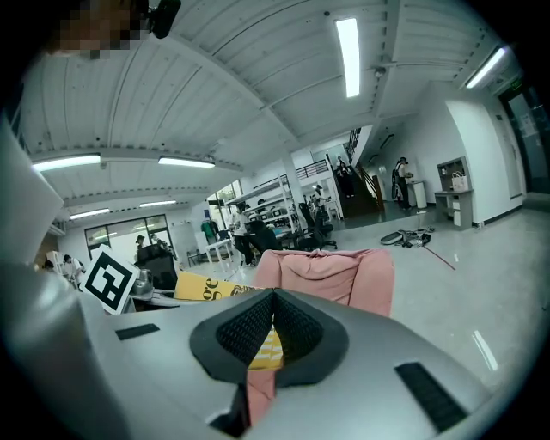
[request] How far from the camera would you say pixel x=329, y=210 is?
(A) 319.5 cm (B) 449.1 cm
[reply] B
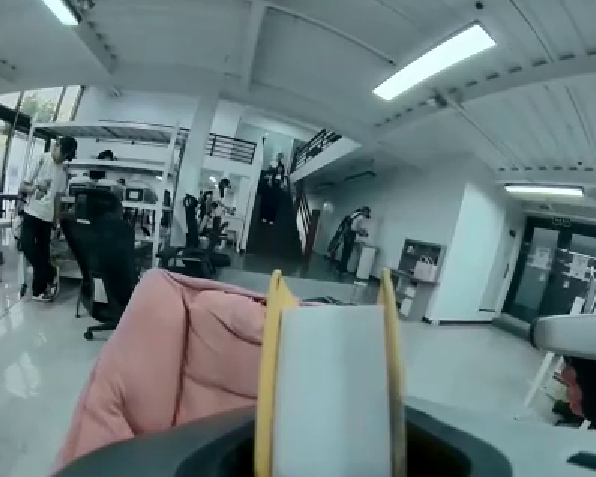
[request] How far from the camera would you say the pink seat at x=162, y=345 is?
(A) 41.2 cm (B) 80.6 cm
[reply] A
